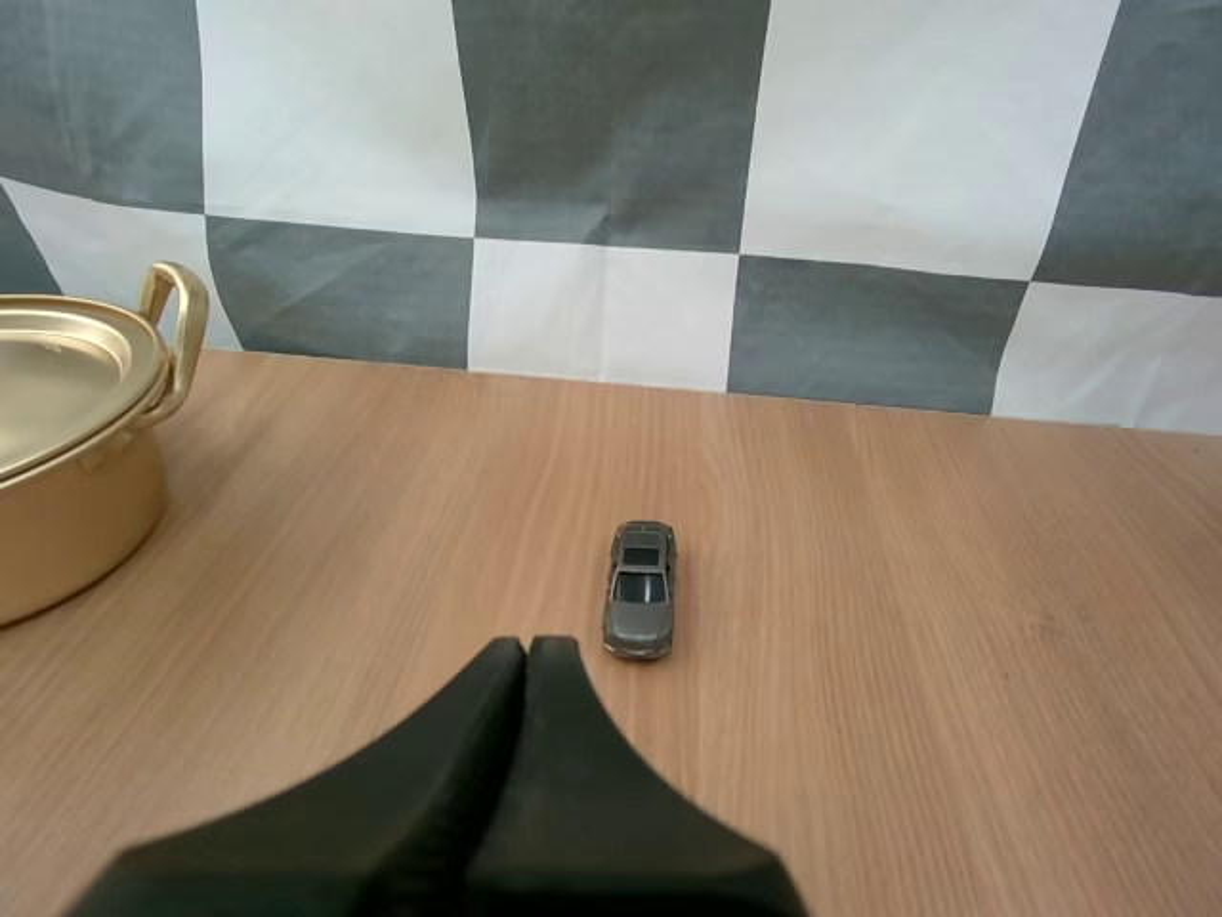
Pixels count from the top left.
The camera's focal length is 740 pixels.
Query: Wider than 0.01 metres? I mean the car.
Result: Yes.
